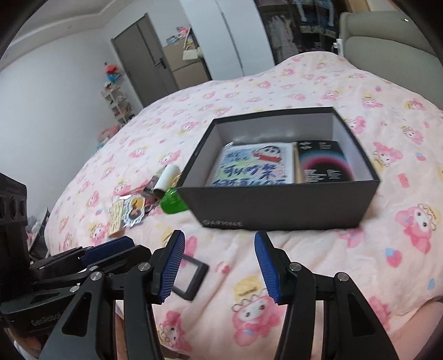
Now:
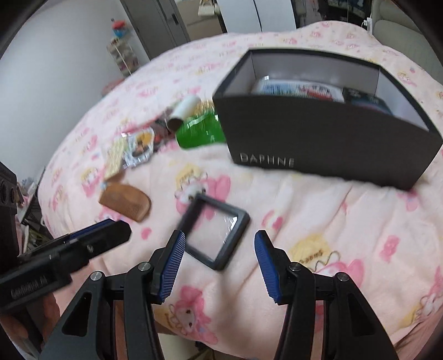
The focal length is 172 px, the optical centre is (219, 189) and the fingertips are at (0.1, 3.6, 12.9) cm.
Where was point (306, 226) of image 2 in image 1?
[246, 271]
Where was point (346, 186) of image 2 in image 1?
[283, 238]
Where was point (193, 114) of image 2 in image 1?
[172, 185]
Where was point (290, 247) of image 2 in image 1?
[234, 285]
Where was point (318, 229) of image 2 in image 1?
[254, 273]
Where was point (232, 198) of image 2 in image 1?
[197, 253]
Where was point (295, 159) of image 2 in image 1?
[242, 222]
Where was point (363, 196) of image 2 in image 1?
[299, 244]
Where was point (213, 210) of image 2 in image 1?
[185, 261]
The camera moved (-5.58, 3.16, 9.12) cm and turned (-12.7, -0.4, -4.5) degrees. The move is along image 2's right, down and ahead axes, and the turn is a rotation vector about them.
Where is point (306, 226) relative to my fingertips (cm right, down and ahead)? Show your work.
In image 1: (246, 271)
Lens distortion: too large to triangulate
Estimated depth ≈ 15.8 cm
Right of the camera ≈ 9.0 cm
Down from the camera ≈ 3.9 cm
From the fingertips = (right, down, depth) - fingertips = (9.0, 3.9, 15.8) - (0.1, 3.6, 12.9) = (8.9, 0.3, 2.9) cm
Would closing now pinch that exact spot? no
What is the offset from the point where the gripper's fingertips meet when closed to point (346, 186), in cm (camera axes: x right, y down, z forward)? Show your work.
In image 1: (283, 238)
Lens distortion: too large to triangulate
Estimated depth ≈ 17.1 cm
Right of the camera ≈ 15.8 cm
Down from the camera ≈ -0.3 cm
From the fingertips = (right, down, depth) - fingertips = (15.8, -0.3, 17.1) - (0.1, 3.6, 12.9) = (15.7, -3.9, 4.2) cm
Would closing now pinch that exact spot? no
